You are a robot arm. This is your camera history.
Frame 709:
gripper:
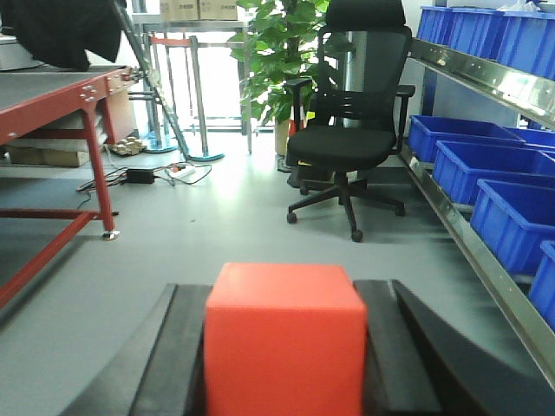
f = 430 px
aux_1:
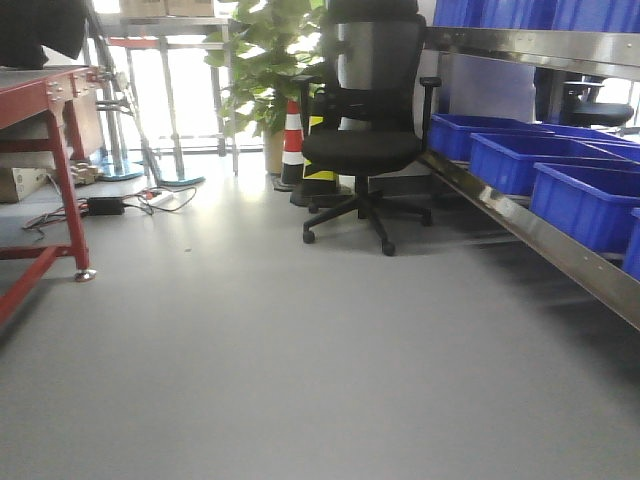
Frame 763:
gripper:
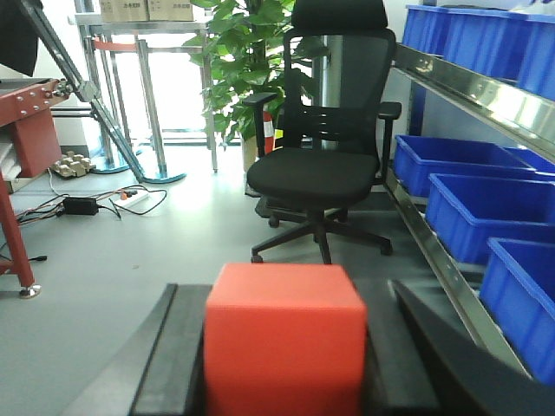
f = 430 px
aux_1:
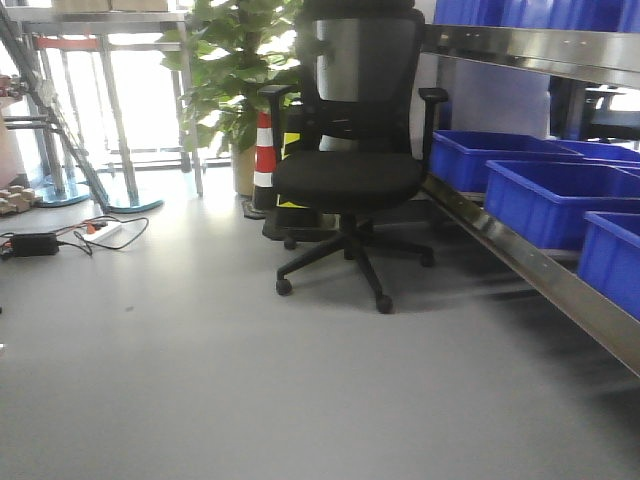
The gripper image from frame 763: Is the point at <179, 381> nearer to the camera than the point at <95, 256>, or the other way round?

the point at <179, 381>

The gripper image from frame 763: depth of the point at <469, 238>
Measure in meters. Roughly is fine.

roughly 1.2 m

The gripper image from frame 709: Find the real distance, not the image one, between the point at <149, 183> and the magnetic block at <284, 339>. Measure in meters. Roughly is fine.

roughly 2.8 m

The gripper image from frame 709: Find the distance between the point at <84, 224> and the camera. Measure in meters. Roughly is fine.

roughly 2.1 m

